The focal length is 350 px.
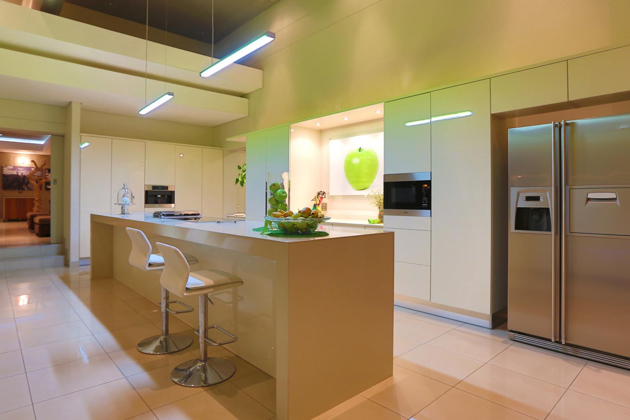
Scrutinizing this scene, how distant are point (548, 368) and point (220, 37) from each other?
7.77m

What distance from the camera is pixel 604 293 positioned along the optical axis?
8.45ft

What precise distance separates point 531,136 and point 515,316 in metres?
1.49

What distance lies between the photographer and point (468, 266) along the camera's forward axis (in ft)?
10.9

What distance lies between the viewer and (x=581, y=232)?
105 inches

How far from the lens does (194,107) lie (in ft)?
20.7

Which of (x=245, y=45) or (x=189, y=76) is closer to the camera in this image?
(x=245, y=45)

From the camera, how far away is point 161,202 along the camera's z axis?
7003 mm

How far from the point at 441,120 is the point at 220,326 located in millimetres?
2788

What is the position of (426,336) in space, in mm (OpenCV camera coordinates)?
(963, 1085, 3109)

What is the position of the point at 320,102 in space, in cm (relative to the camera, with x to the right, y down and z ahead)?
(9, -169, 547)

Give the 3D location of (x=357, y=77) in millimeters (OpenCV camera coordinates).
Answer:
(594, -1868, 4899)

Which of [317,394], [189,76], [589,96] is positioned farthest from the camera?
[189,76]

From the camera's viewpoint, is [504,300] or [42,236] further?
[42,236]

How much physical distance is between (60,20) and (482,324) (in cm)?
615

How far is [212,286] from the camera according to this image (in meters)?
2.17

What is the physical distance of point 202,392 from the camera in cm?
217

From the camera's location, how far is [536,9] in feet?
10.6

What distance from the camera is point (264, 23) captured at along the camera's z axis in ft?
21.1

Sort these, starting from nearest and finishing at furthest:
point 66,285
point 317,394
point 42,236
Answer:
point 317,394 < point 66,285 < point 42,236

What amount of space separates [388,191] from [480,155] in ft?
3.43

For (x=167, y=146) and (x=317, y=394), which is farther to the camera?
(x=167, y=146)

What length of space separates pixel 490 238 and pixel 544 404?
4.72 feet
